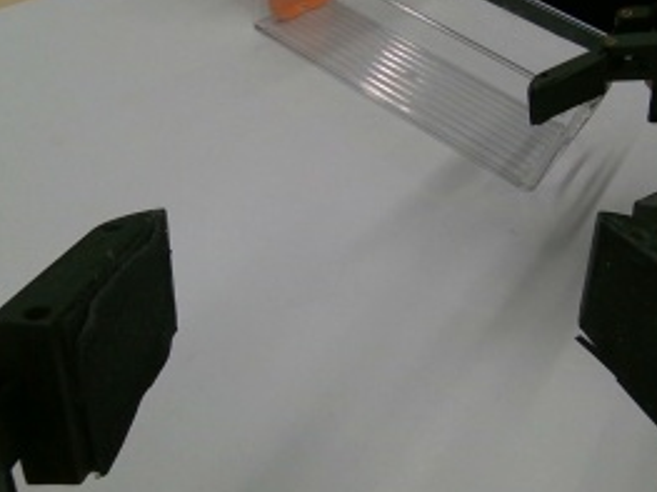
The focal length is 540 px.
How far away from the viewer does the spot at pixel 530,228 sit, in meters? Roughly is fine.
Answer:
roughly 0.34 meters
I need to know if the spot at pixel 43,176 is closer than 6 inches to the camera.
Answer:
no
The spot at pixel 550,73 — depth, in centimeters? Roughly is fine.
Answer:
roughly 25 centimeters
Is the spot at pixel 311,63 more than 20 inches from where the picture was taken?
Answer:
no
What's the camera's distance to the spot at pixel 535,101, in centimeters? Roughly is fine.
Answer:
roughly 25 centimeters
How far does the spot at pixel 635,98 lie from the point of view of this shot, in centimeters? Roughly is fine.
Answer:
roughly 46 centimeters
